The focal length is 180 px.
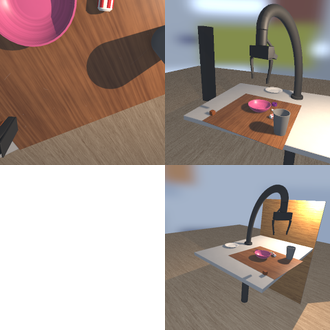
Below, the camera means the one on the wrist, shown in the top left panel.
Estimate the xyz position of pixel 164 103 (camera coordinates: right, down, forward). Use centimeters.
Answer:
(59.7, 15.6, 130.6)

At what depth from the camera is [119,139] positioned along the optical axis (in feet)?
4.75

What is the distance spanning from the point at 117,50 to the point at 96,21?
0.07 metres

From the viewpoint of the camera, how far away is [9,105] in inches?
15.19

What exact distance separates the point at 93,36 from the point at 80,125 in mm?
201

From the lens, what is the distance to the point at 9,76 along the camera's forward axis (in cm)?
35.7

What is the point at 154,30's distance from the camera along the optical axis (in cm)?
31.8

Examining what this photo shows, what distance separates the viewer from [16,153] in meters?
1.52

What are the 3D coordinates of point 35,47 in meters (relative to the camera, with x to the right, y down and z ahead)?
(-0.088, -0.065, 0.332)

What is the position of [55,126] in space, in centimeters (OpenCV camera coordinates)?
(-6.2, 10.1, 40.9)

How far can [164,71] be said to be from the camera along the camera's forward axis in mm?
350

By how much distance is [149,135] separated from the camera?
1.43m

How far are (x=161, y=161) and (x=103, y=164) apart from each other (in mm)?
497

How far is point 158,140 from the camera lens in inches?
57.14

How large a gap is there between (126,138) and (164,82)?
1186 millimetres

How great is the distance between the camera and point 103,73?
353mm
